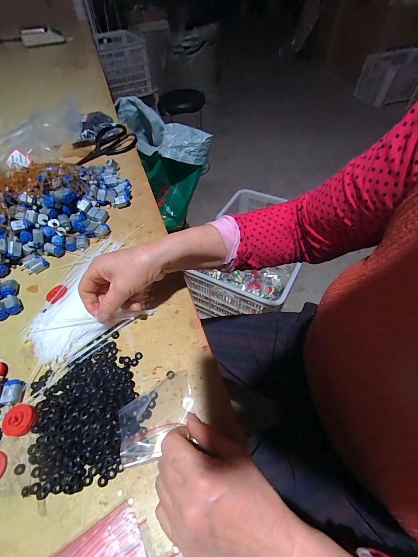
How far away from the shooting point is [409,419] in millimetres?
191

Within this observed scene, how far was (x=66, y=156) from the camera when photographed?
0.639m

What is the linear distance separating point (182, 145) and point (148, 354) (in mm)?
619

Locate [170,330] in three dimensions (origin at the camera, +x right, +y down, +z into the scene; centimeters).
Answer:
(-5.5, 7.3, 33.4)

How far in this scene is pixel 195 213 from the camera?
1727 mm

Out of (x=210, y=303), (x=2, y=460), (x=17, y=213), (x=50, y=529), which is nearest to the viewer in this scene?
(x=50, y=529)

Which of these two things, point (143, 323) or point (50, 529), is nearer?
point (50, 529)

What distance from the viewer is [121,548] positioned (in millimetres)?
192

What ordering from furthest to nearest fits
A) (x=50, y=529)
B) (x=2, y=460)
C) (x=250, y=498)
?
(x=2, y=460) > (x=50, y=529) > (x=250, y=498)

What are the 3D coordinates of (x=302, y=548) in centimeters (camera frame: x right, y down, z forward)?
(7.0, 20.2, 17.1)

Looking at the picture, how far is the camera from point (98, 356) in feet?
1.013

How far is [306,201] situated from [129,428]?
355 millimetres

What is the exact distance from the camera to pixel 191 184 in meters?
0.803

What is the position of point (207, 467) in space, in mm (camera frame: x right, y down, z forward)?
(-2, 154, 188)

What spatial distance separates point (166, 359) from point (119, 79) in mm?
2335

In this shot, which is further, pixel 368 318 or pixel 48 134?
pixel 48 134

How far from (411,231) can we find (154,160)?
733 mm

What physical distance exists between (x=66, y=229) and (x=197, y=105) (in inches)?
60.86

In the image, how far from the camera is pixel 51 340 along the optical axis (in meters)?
0.316

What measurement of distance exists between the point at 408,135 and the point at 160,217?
14.25 inches

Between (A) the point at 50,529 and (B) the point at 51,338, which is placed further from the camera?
(B) the point at 51,338

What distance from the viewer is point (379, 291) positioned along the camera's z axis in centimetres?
23.3

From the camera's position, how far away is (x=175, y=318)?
0.345 metres
